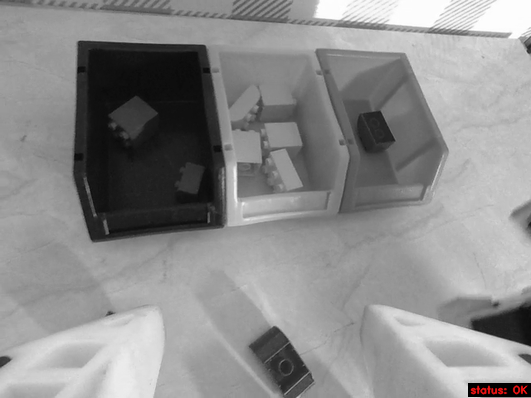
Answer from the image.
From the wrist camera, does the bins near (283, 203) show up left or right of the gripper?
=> right
